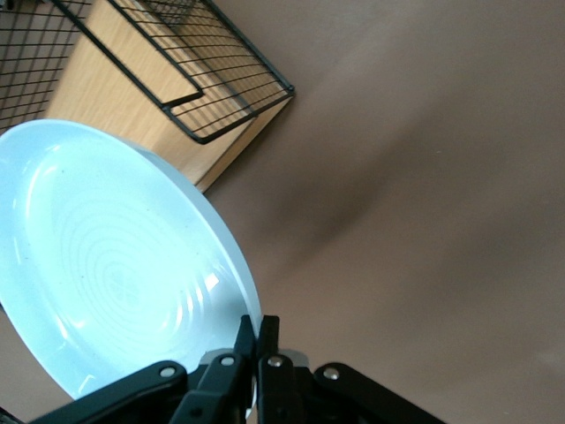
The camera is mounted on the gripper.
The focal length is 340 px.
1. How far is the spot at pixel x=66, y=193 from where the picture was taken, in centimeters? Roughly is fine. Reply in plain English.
About 17cm from the camera.
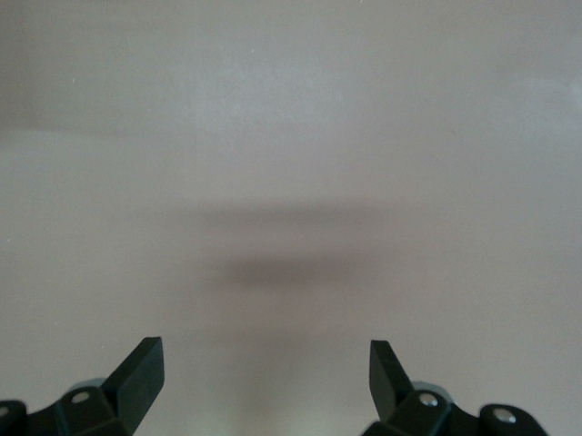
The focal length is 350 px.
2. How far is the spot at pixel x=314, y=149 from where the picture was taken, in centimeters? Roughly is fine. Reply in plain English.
About 50cm from the camera.
